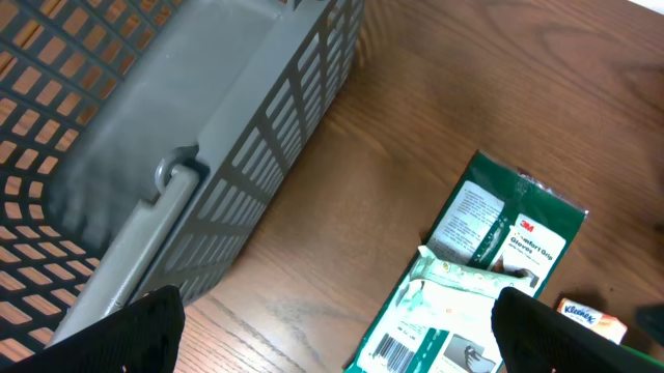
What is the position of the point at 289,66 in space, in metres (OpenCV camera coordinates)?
(-0.020, -0.052, 0.146)

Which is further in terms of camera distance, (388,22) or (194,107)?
(388,22)

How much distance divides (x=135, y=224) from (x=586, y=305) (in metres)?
0.449

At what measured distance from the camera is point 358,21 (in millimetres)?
291

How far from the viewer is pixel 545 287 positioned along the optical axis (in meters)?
0.377

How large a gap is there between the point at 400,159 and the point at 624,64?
1.045ft

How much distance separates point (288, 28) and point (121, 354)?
13.2 centimetres

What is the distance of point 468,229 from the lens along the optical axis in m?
0.380

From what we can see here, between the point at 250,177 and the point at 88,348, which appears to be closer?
the point at 88,348

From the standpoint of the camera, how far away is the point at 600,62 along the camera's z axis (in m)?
0.432

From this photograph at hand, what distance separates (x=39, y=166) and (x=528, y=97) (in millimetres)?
591

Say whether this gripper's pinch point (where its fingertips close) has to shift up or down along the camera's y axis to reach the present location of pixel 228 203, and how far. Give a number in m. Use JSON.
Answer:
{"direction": "up", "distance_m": 0.023}

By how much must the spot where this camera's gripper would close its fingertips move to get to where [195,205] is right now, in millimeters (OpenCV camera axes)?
(-59, -26, 50)

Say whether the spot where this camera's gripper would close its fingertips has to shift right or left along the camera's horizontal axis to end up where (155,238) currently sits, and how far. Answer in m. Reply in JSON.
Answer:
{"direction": "left", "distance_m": 0.070}

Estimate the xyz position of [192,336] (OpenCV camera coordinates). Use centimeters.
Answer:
(-16.1, 16.9, 37.9)

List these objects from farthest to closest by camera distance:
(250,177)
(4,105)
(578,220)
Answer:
(578,220) > (4,105) > (250,177)

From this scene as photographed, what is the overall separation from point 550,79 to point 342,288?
372 millimetres

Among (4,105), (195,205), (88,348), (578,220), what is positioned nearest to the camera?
(88,348)

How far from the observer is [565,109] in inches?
16.54

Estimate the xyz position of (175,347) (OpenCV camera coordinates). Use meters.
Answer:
(-0.046, 0.046, 0.097)

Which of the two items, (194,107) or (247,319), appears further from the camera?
(194,107)

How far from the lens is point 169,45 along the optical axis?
0.424m

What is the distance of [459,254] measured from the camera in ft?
1.233

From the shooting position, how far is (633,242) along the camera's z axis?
385mm

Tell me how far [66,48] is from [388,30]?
0.361 m

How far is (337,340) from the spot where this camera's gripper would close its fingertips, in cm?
31.0

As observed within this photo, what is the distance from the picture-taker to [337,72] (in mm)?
324
